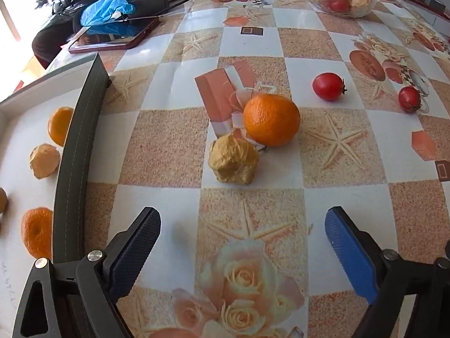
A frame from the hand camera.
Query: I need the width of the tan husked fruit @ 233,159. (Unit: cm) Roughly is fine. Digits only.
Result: 3
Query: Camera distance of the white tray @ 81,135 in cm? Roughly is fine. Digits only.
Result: 14
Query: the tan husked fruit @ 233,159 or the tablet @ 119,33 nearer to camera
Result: tan husked fruit
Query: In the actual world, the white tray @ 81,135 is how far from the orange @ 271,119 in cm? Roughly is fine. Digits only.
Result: 14
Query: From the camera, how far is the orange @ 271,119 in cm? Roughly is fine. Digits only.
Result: 12
